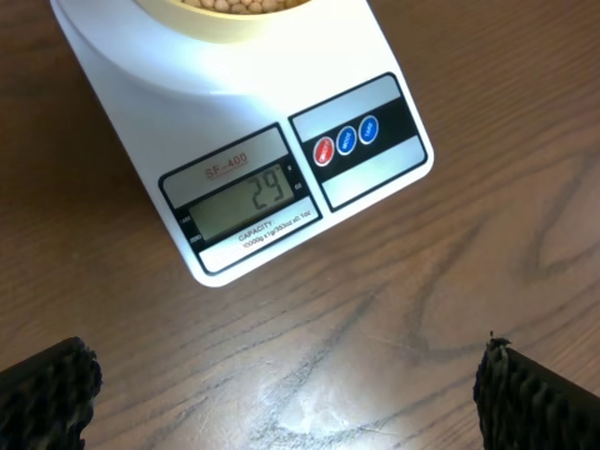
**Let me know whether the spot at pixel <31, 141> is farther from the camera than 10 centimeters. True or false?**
True.

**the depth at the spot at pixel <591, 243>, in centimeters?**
27.7

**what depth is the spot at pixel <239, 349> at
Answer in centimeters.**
21.8

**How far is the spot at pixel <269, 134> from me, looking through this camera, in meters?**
0.208

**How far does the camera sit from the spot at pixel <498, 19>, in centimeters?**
27.1

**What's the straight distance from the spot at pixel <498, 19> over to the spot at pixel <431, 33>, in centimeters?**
5.2

